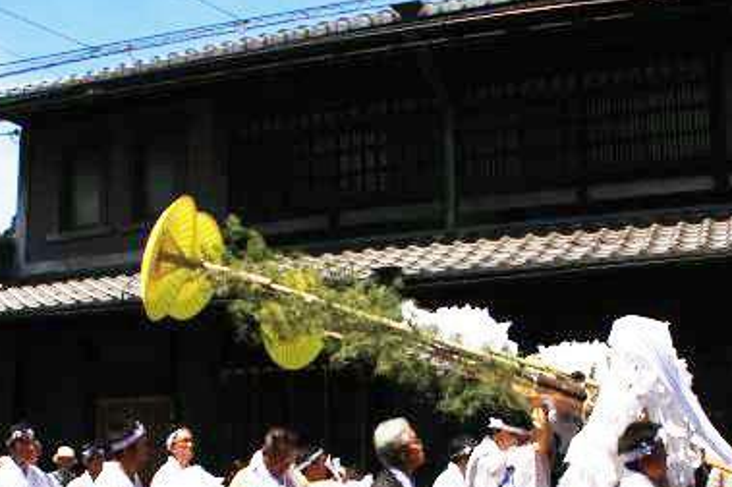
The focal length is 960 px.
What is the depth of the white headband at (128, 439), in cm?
750.8
